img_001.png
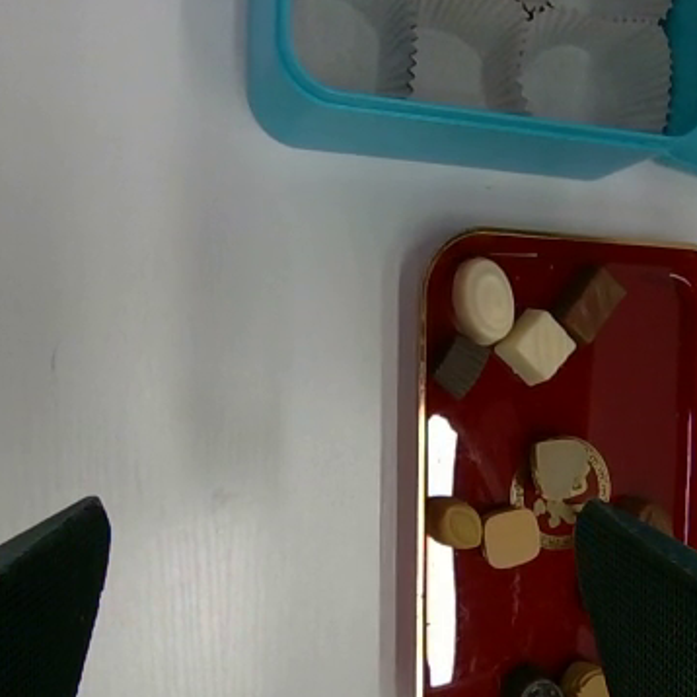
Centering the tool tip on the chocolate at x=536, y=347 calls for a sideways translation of 8.4cm to the right.
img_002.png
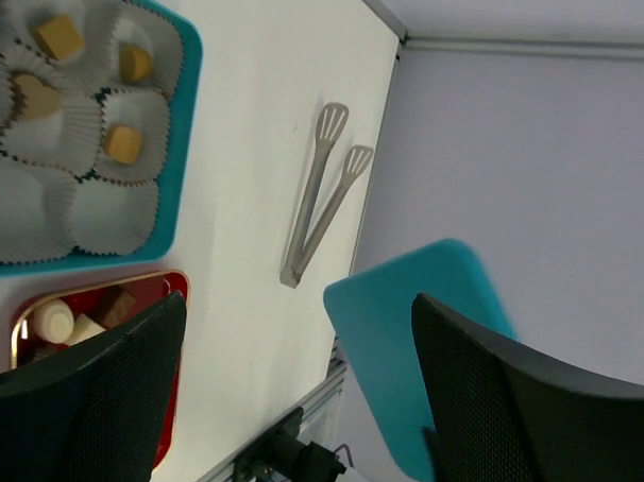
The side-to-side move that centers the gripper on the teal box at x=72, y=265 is 15.5cm to the left.
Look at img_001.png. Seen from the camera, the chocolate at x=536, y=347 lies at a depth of 34.0cm.
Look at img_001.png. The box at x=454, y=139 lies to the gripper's right.
